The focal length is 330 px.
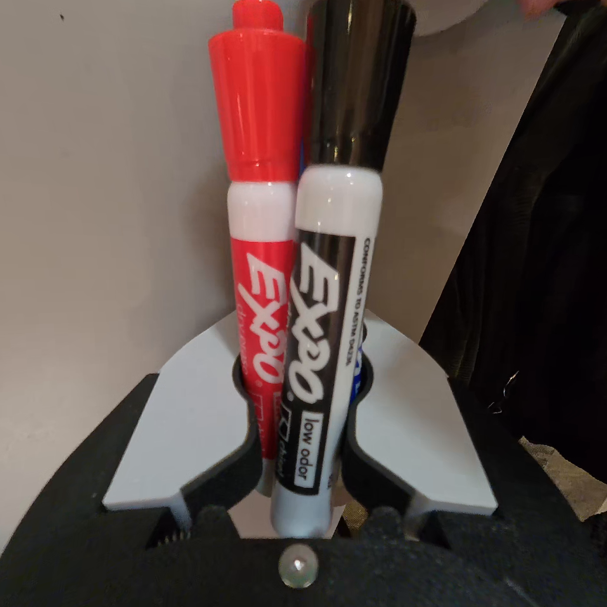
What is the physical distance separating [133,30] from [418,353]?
0.132 metres

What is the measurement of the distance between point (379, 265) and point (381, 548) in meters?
0.125

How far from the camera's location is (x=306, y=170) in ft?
0.217

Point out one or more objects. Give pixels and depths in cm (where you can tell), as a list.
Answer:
- red marker (260, 218): 7.3 cm
- blue marker (357, 368)
- black marker (341, 243): 6.5 cm

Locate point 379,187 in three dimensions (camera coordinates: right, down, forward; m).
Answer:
(0.014, -0.021, 0.066)

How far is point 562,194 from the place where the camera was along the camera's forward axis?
0.229 metres

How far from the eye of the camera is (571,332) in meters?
0.223

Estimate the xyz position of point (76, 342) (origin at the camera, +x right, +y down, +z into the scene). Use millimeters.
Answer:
(-88, 16, 129)

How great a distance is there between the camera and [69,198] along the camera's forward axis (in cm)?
11.7

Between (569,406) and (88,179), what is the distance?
313 mm

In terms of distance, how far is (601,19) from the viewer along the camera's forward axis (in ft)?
0.731

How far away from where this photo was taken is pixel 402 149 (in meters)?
0.146

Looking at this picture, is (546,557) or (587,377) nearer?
(546,557)

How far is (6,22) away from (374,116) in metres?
0.114

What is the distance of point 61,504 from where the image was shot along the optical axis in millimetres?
58

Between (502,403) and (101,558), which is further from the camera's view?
(502,403)

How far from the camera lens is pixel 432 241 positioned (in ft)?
0.534

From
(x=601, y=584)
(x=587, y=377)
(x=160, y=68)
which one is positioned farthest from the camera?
(x=587, y=377)
